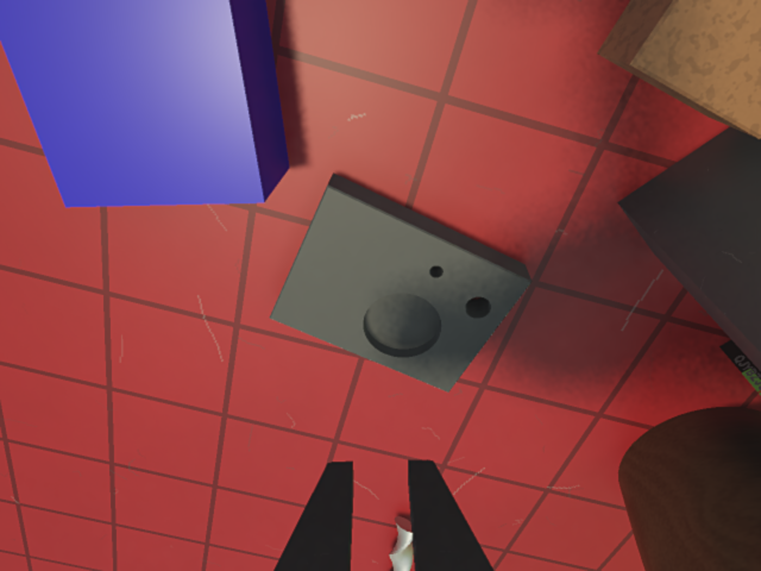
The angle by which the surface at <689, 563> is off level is 87 degrees.
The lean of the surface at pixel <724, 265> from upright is 0 degrees.
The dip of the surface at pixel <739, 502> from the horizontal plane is 87 degrees.
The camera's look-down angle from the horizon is 59 degrees.
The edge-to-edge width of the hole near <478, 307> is 0.9cm.
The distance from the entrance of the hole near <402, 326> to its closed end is 0.5cm.
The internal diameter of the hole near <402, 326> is 2.8cm.
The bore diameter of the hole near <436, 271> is 0.5cm.
